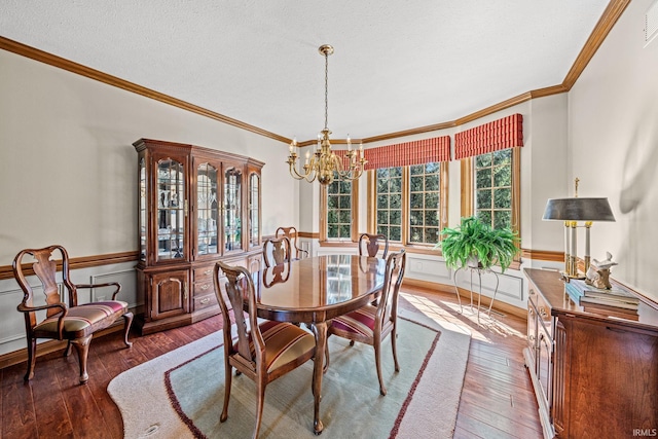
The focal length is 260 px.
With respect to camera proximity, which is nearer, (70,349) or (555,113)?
(70,349)

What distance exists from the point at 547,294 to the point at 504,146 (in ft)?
7.99

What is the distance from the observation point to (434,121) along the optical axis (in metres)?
4.16

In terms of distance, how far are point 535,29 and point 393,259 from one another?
215cm

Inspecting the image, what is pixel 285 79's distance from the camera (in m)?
2.86

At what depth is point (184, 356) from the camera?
2438 millimetres

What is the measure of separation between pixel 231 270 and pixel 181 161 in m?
2.22

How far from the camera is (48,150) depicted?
2.49m

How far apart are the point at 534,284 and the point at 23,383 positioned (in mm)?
3922

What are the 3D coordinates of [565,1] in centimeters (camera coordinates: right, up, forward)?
(164, 151, 180)

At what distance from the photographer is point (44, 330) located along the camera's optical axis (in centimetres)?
206

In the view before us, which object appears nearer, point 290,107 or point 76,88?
point 76,88

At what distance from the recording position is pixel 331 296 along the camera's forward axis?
1841mm

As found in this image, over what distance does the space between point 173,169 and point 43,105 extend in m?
1.16

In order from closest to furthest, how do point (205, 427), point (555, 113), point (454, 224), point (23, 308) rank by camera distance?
point (205, 427) < point (23, 308) < point (555, 113) < point (454, 224)

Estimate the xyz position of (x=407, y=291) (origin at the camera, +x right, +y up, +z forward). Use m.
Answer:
(1.32, -1.20, 4.35)

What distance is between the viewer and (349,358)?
7.89 ft

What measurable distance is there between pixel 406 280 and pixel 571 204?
128 inches

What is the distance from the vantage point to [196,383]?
6.72 ft

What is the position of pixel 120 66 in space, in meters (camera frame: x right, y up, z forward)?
(-2.10, 1.55, 2.62)

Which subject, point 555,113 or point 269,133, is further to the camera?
point 269,133

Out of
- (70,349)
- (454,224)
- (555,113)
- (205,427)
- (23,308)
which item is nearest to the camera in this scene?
(205,427)

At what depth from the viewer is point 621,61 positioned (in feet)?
6.06
